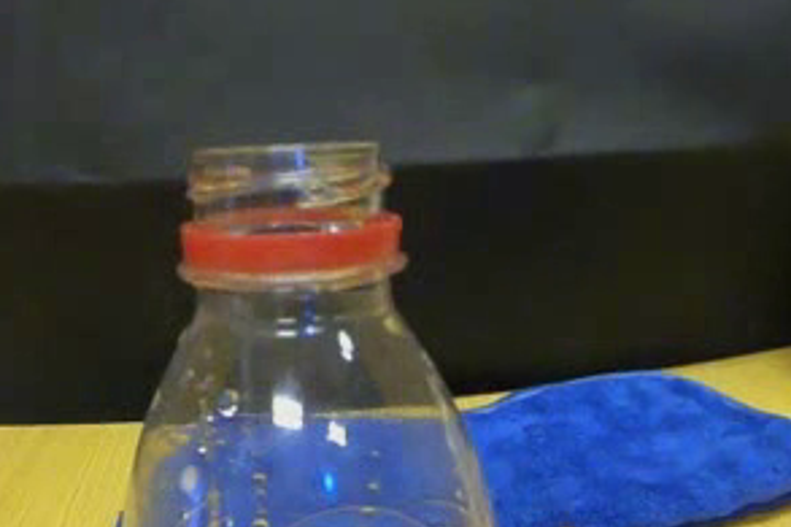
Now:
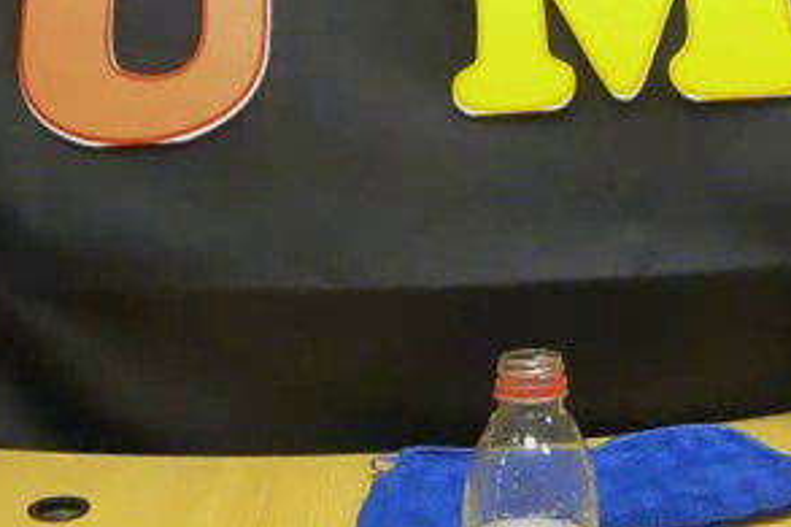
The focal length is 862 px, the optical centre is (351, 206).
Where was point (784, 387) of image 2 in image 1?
[742, 319]
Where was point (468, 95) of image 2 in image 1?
out of view
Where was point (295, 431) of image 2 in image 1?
[72, 389]
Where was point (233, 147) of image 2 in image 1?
out of view
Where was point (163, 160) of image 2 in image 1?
out of view
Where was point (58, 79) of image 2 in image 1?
out of view
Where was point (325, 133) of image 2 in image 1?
out of view
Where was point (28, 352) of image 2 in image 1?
out of view
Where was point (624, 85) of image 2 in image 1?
out of view
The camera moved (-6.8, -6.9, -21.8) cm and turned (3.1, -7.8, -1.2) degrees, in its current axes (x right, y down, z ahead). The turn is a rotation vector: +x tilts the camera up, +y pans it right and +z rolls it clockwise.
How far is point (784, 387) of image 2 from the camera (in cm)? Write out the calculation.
Match in image 1: (742, 319)
Lens distortion: too large to triangulate
Depth by eye ≈ 72.4 cm
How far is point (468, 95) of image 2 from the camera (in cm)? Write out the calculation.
Match in image 1: out of view, so can't triangulate
Depth by eye ≈ 73.7 cm
